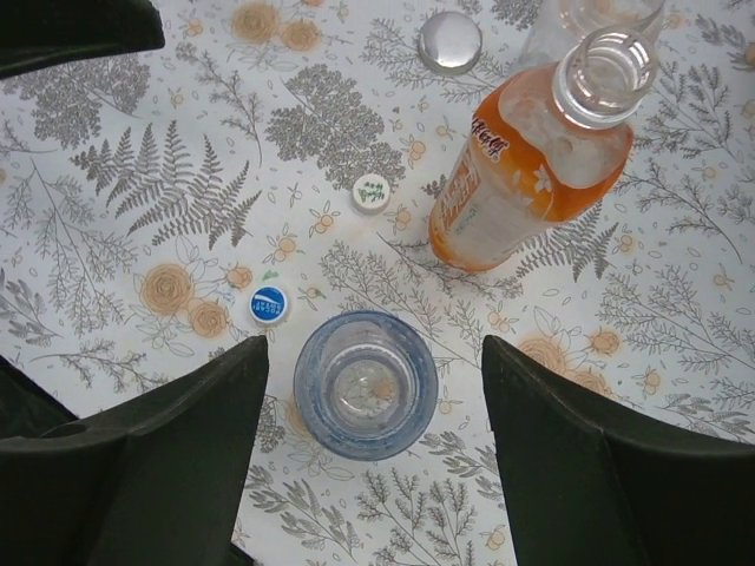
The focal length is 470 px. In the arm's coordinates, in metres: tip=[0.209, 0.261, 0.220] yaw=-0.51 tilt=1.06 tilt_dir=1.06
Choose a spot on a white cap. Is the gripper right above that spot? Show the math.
White cap: at (371, 193)
Where the gripper would land: (374, 351)
Offset right in the image ≈ -0.005 m
Offset up in the image ≈ 0.130 m
Image right, in the arm's axes = (cos(yaw), sin(yaw)) = (cos(-0.51), sin(-0.51)) = (0.873, -0.488)
Image up, in the arm's axes = (-sin(yaw), cos(yaw)) = (0.488, 0.873)
Move = offset right × image right + offset up × image up = -0.005 × (0.873, -0.488) + 0.130 × (0.488, 0.873) = (0.059, 0.116) m
New position = tip + move = (0.209, 0.261) + (0.059, 0.116) = (0.268, 0.377) m
Distance to move = √(0.059² + 0.116²) = 0.130 m
Lined up (within 0.02 m)? 0.130 ≥ 0.02, so no
